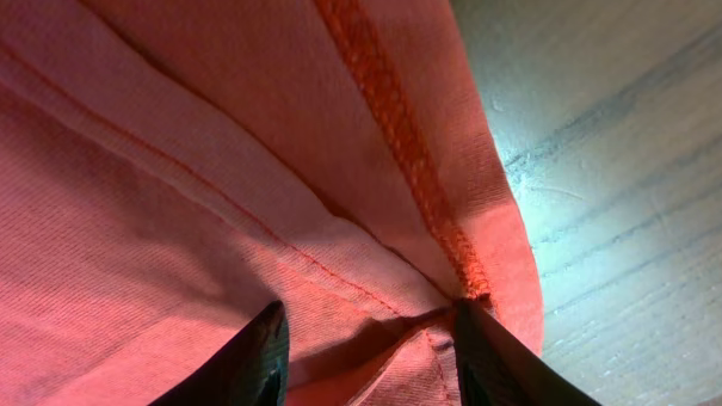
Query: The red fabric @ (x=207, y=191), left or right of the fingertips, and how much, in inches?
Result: Should be 1.2in left.
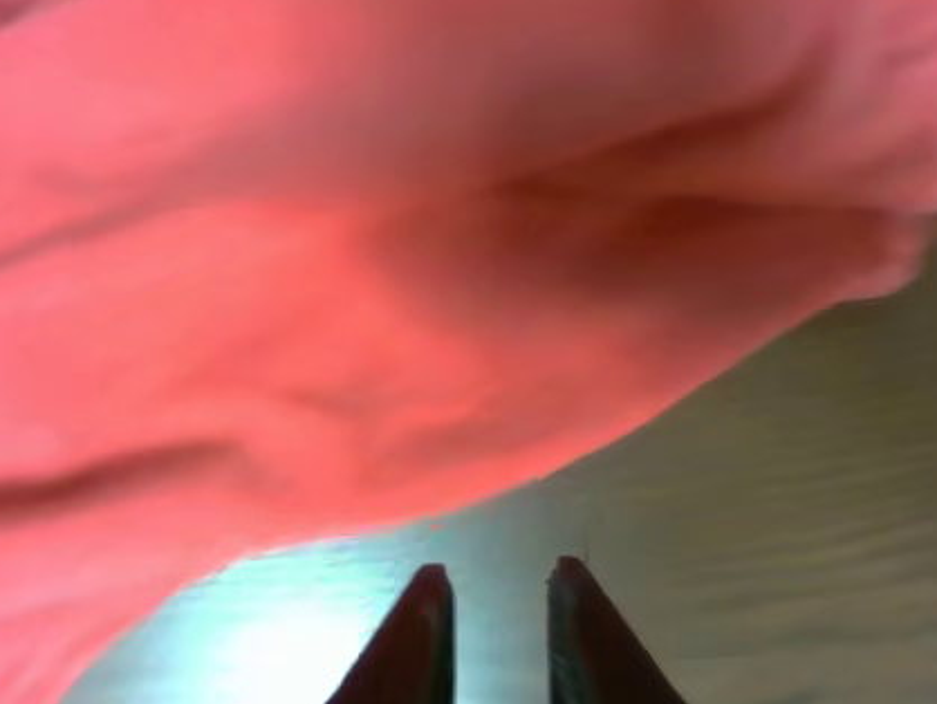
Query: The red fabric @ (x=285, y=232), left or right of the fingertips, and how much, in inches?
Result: Should be 2.4in left.
